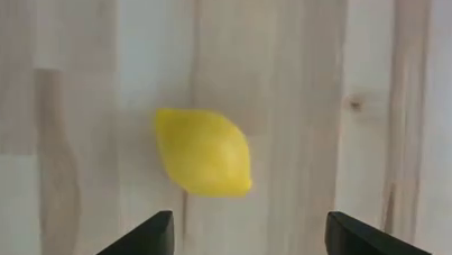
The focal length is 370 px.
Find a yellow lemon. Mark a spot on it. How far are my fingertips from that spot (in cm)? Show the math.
Where the fingertips would meet: pixel (260, 227), depth ≈ 10.9 cm
Yellow lemon: pixel (201, 139), depth ≈ 18.0 cm
Forward = object depth − fingertip depth = 18.0 − 10.9 = 7.1 cm
Right of the fingertips ≈ -2.2 cm
Down from the fingertips ≈ -3.1 cm
Distance = √(forward² + right² + down²) = √(7.1² + (-2.2)² + (-3.1)²) = 8.1 cm
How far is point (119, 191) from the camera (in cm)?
21.7
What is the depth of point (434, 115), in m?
0.237
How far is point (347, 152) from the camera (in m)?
0.233
